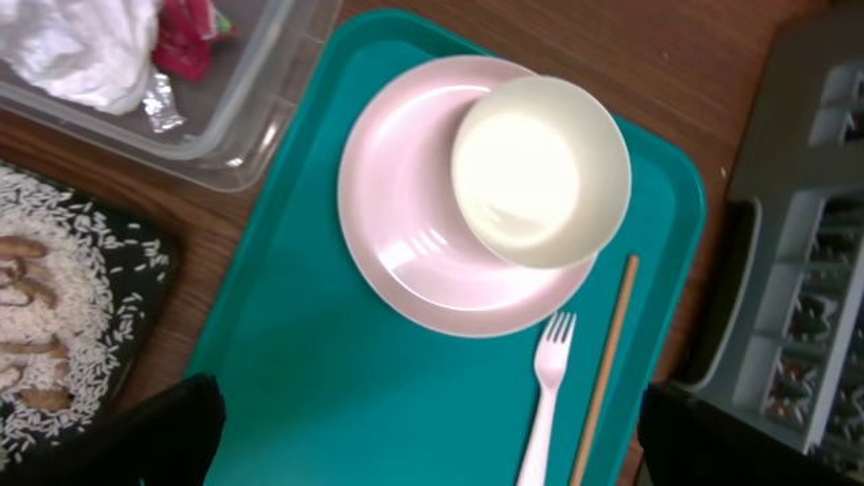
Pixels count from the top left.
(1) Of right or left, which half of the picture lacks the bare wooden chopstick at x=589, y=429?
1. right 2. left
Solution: 2
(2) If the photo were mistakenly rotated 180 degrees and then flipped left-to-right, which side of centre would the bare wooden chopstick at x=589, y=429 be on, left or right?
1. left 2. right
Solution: 2
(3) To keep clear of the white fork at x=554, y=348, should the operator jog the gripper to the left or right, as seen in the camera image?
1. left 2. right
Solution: 1
